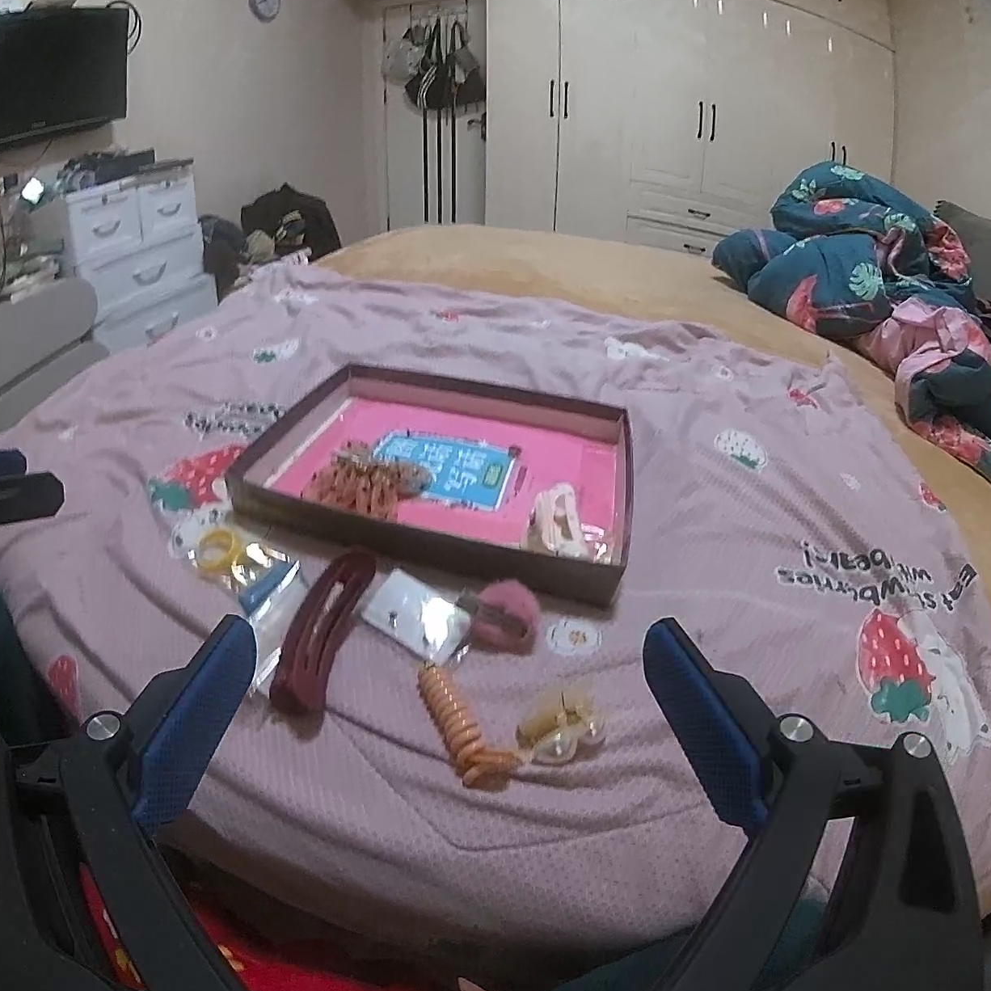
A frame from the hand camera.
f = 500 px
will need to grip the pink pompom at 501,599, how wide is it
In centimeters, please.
Approximately 3.6 centimeters.
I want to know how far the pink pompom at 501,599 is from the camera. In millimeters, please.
Somewhere near 283 millimeters.
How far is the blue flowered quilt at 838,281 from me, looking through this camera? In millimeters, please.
Somewhere near 821 millimeters.
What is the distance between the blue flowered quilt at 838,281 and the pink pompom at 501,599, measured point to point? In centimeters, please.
I get 117.3 centimeters.
